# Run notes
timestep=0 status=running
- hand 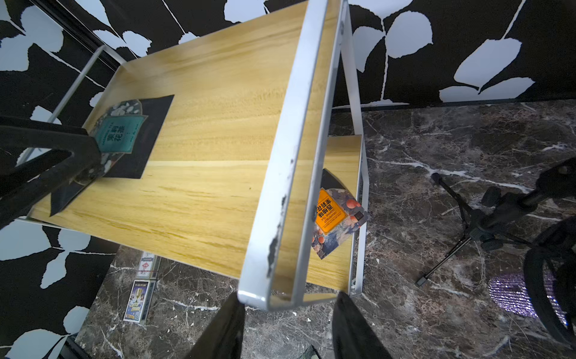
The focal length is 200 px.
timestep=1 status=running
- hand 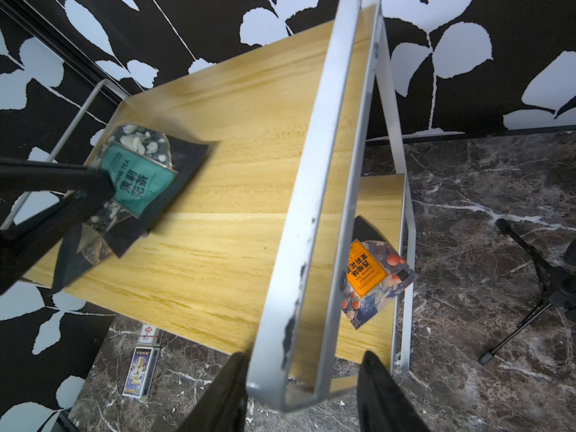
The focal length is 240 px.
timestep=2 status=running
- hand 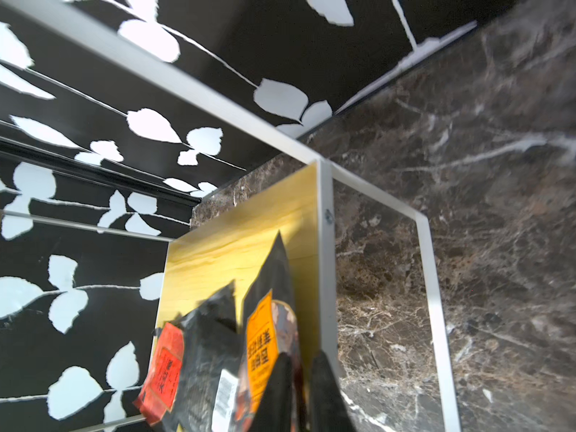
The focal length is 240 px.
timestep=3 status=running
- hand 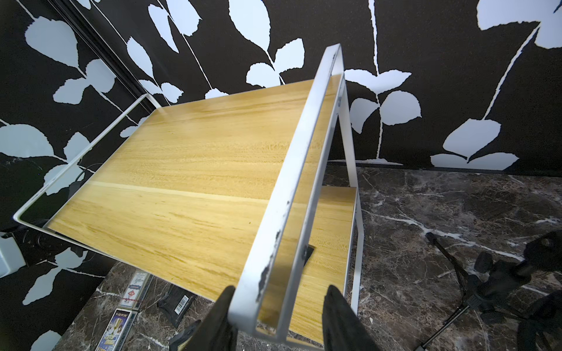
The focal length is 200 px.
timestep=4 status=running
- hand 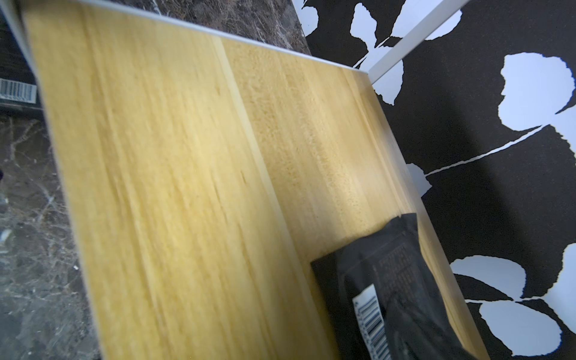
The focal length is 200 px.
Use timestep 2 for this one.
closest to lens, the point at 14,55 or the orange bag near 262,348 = the orange bag near 262,348
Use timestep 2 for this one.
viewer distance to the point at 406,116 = 29.0 centimetres
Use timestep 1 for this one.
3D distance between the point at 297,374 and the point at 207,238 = 7.8 centimetres
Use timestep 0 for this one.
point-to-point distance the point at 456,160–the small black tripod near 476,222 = 15.4 centimetres
